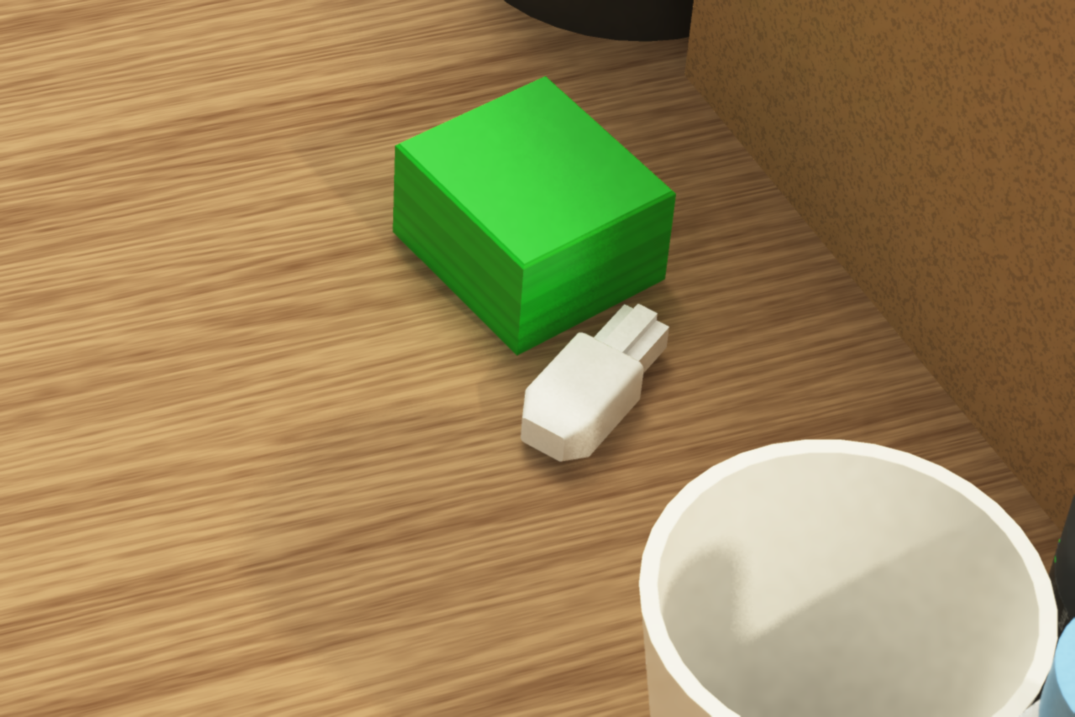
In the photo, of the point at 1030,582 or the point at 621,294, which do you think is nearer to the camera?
the point at 1030,582

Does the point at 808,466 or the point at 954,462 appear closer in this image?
the point at 808,466

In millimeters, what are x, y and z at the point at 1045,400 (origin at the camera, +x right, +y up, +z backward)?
(105, -9, -568)

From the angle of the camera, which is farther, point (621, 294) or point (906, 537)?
point (621, 294)

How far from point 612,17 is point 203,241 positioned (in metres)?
0.12

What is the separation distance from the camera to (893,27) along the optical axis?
0.58 m

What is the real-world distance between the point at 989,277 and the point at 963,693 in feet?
0.37

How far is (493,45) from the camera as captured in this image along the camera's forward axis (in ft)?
2.22

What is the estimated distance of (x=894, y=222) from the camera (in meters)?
0.60

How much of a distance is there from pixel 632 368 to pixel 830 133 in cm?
7.5

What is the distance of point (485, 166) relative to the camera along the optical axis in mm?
604

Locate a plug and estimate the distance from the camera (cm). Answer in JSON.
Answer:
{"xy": [591, 384], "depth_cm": 58.3}

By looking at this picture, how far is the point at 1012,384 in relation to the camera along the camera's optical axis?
57.8cm

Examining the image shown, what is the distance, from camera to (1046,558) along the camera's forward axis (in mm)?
573

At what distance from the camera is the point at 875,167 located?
60.1 centimetres

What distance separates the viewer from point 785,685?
521mm

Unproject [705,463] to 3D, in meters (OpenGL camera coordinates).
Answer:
(0.036, -0.022, -0.586)

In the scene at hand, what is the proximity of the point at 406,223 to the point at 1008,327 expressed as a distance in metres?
0.14
